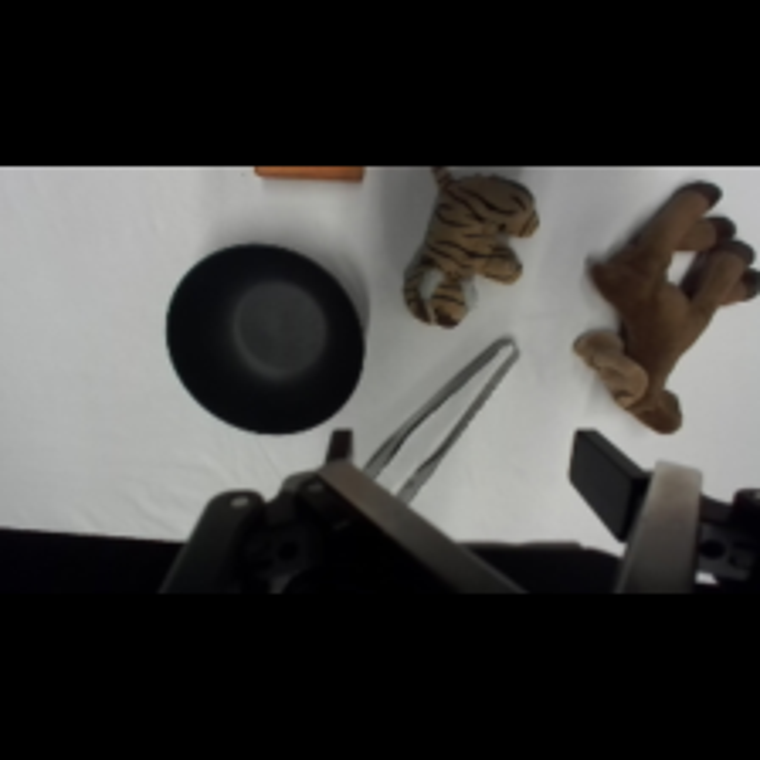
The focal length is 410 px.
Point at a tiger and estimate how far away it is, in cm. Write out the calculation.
Pixel: (469, 222)
Opposite edges: (425, 241), (520, 264)
Span in the image = √((520 − 425)² + (264 − 241)²) = 98 px
True span ≈ 8.6 cm
Distance = focal length × true span ÷ span in the image = 410 × 8.6 ÷ 98 = 36.0 cm
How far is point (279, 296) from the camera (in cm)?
41.6
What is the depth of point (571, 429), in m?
0.474
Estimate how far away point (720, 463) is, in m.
0.490
